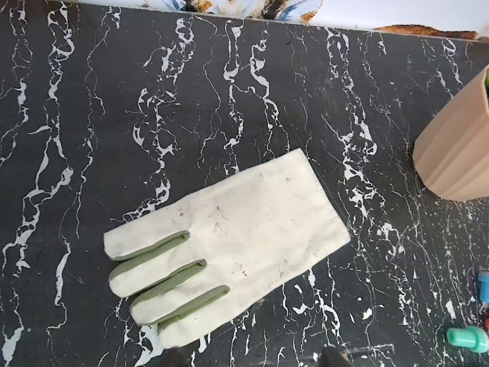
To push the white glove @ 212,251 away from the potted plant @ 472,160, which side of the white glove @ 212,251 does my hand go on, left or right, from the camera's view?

Right.

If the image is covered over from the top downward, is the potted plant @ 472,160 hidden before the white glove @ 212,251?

Yes.

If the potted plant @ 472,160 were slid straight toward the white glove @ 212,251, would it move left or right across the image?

Left.

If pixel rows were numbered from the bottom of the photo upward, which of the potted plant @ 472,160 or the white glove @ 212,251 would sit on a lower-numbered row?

The white glove.

